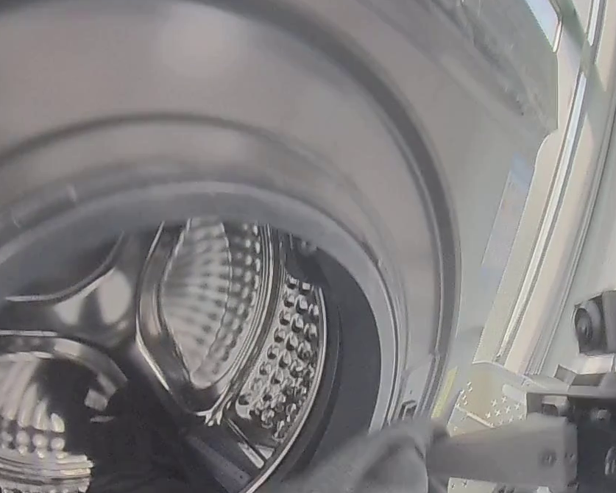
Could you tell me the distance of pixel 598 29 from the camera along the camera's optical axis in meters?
1.748

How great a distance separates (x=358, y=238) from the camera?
21.8 cm

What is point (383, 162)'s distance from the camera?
0.215 metres

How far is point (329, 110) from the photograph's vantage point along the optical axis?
18.4 cm

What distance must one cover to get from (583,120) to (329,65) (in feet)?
7.353

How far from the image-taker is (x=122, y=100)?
128 millimetres

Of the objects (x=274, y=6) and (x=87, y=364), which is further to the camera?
(x=87, y=364)

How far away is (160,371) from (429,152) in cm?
41.7

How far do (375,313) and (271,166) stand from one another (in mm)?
121

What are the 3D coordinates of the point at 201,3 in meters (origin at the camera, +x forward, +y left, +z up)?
(0.132, 0.039, 0.091)

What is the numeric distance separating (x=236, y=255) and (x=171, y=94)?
398mm

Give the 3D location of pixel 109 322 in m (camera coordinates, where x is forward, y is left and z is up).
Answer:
(0.403, 0.226, -0.078)

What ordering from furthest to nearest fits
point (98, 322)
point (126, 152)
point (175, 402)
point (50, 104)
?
point (175, 402), point (98, 322), point (126, 152), point (50, 104)

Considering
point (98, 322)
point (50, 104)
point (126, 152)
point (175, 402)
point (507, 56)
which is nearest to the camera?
point (50, 104)

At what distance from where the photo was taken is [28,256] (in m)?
0.114

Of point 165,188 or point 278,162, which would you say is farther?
point 278,162

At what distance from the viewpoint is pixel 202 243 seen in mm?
490

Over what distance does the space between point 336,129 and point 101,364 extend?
0.385m

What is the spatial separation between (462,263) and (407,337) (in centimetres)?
7.5

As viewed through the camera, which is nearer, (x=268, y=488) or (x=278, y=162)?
(x=278, y=162)

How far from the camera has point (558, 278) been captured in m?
1.788

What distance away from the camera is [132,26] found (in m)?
0.121

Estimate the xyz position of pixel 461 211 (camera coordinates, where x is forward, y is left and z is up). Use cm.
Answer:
(27.2, -11.2, 2.9)
